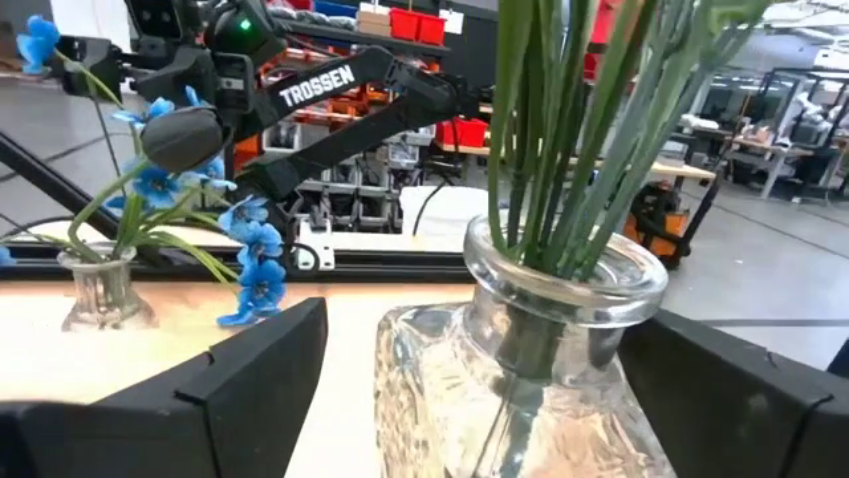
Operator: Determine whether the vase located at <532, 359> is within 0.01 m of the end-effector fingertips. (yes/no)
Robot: no
